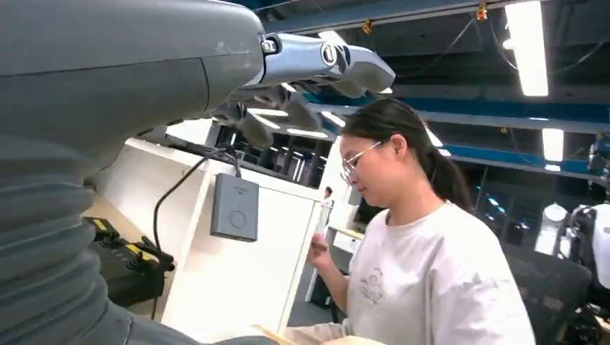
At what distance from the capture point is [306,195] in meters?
0.468
